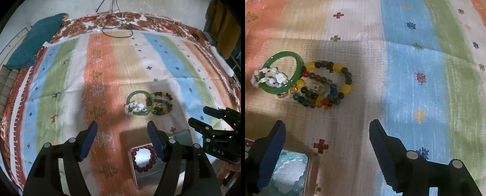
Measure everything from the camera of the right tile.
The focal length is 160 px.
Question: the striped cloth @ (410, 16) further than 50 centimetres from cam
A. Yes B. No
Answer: B.

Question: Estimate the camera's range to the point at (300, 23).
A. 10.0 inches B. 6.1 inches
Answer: A.

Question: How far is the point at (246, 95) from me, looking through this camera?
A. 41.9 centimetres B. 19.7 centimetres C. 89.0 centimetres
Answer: B.

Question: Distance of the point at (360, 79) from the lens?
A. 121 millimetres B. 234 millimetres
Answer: B.

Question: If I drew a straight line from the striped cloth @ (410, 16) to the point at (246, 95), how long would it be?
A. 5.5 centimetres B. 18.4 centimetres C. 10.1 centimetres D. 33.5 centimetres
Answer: D.

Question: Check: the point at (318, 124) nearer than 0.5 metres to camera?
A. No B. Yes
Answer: B.

